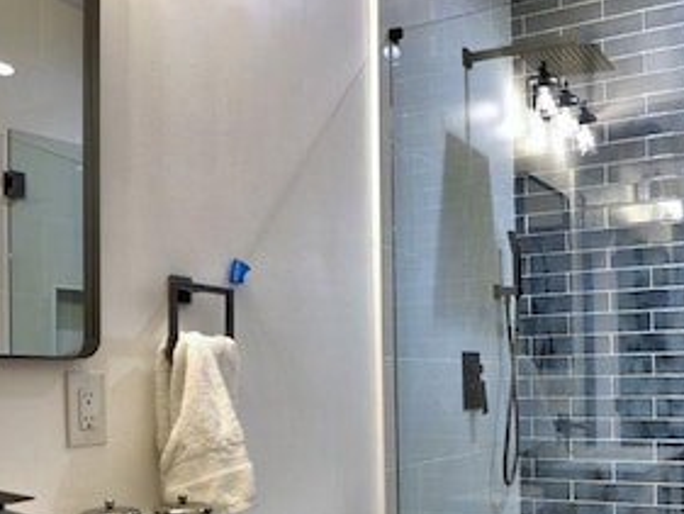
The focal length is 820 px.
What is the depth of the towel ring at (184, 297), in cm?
160.6
